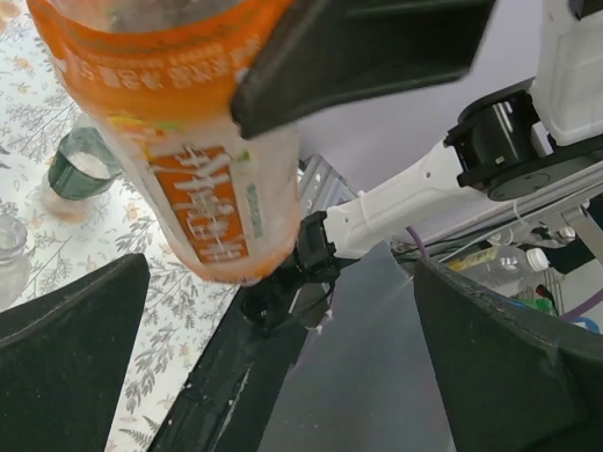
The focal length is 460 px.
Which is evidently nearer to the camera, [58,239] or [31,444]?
[31,444]

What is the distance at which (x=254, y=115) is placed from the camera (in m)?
0.100

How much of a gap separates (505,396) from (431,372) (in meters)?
0.819

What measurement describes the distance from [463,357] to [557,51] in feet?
0.905

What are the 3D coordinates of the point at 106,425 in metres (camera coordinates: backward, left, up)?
(-0.120, 0.052, -0.053)

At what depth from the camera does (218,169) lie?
12.2 cm

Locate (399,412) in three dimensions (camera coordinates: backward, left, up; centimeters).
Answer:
(-75.3, -15.9, -30.2)

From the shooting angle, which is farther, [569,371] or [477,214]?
[477,214]

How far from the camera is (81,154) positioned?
42.9 cm

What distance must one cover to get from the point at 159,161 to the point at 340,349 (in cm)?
64.6

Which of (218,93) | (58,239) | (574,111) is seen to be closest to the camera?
(218,93)

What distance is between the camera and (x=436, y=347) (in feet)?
0.422

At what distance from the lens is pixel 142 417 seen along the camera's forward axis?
47.8 cm

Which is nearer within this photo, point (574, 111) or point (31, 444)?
point (31, 444)

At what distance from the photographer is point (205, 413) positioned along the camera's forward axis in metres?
0.530

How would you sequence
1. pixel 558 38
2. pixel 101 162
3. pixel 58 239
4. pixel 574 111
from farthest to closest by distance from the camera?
pixel 58 239 > pixel 101 162 > pixel 574 111 > pixel 558 38

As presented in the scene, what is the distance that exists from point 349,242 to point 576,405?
1.595 ft

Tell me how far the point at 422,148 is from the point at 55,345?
795mm

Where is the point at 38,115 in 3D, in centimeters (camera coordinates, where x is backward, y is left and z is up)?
(-53.6, 32.2, 13.6)

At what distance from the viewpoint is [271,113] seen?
103 mm

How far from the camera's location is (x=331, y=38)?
4.03 inches

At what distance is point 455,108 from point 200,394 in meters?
0.582

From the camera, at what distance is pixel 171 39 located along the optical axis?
0.276 ft
